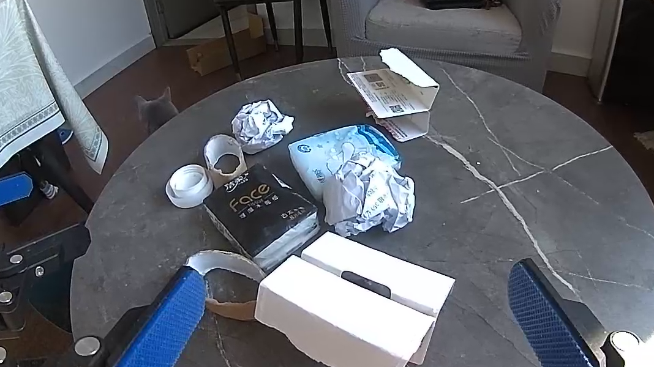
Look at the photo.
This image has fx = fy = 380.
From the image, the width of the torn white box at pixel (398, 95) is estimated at 5.8 centimeters.
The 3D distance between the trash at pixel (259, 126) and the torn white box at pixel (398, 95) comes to 12.5 centimeters.
